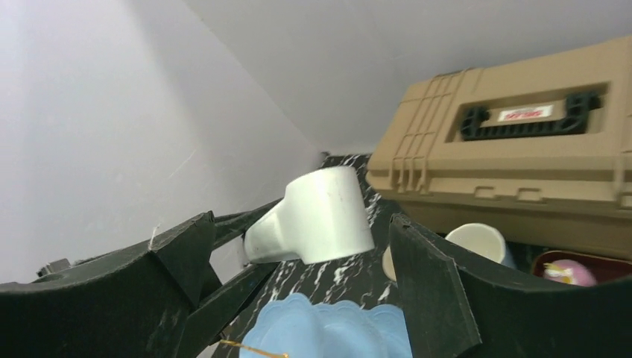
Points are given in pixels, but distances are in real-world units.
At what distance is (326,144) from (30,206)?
728 millimetres

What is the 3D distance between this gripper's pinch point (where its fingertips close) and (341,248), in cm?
6.2

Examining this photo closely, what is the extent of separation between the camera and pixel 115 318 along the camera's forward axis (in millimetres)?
75

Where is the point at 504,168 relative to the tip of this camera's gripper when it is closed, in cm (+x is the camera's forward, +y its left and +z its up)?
(22.7, -22.9, 3.4)

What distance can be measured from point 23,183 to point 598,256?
0.938m

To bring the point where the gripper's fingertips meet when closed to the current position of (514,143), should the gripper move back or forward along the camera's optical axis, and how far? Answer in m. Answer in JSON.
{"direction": "forward", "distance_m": 0.230}

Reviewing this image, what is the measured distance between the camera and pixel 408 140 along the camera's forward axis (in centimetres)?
49.8

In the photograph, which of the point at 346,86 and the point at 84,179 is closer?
the point at 84,179

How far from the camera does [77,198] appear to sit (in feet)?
2.115

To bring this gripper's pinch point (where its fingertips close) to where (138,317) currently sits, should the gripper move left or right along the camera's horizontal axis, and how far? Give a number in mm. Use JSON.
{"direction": "left", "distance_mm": 39}

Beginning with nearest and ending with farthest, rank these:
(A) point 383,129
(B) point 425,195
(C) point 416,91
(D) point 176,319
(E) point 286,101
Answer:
(D) point 176,319 → (B) point 425,195 → (C) point 416,91 → (A) point 383,129 → (E) point 286,101

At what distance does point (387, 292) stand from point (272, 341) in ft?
0.862

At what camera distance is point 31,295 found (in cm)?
5.4

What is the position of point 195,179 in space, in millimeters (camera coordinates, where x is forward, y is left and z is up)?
(804, 301, 7)

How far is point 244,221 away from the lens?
0.192 meters

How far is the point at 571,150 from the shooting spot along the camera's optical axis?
1.090 ft

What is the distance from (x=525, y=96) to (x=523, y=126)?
5.7 cm

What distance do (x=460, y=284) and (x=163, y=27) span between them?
2.850 ft

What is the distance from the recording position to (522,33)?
504 mm

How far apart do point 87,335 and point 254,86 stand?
2.981ft

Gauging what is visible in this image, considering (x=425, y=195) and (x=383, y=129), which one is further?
(x=383, y=129)

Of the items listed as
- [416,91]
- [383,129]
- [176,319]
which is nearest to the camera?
[176,319]

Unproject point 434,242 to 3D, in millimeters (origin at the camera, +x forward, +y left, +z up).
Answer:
(102, -37, -19)

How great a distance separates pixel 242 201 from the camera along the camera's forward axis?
89.4cm

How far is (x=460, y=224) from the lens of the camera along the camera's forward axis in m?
0.541

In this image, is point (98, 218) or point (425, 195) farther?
point (98, 218)

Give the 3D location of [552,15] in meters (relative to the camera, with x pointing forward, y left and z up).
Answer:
(0.466, -0.344, 0.243)
